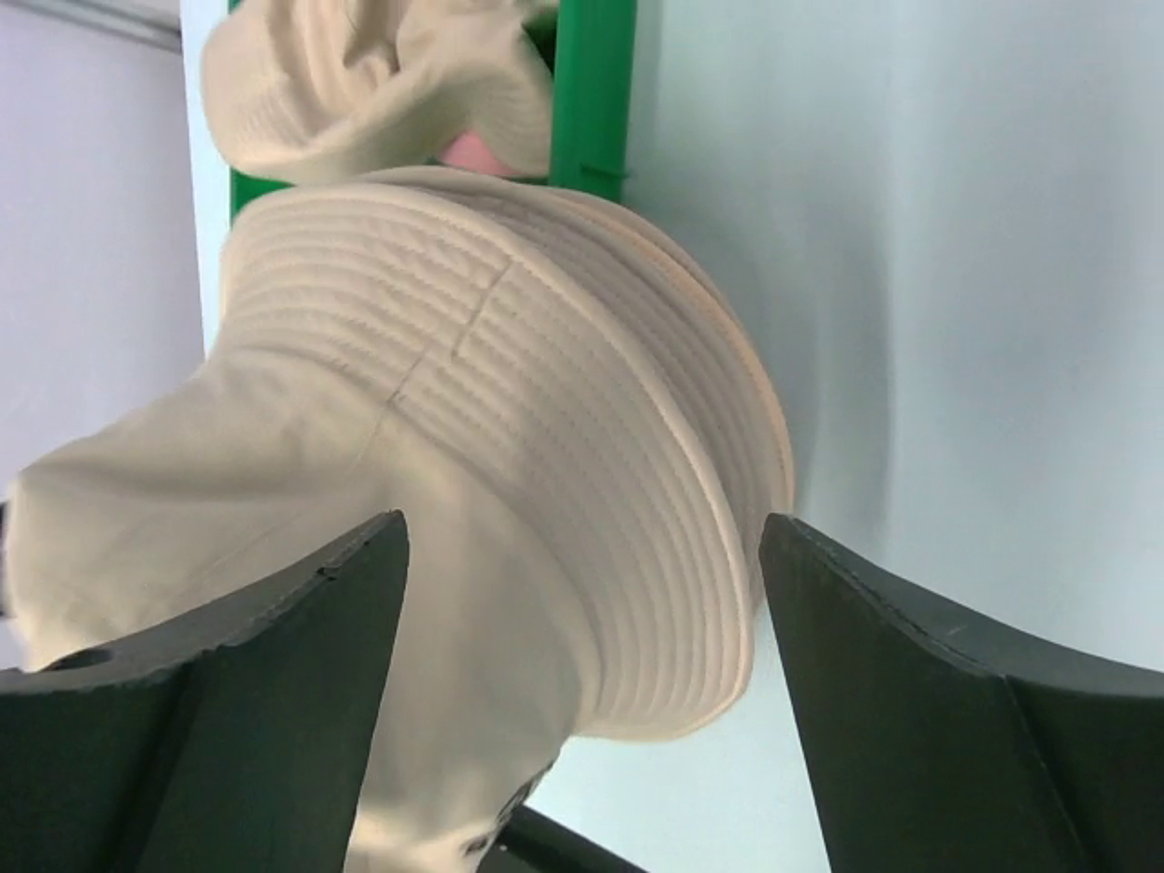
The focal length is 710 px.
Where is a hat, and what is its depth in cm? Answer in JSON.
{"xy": [491, 359], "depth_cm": 19.2}
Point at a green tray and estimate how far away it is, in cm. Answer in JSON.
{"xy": [592, 55], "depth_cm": 34.3}
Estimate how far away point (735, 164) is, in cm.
33.9
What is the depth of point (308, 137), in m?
0.420
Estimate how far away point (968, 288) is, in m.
0.275
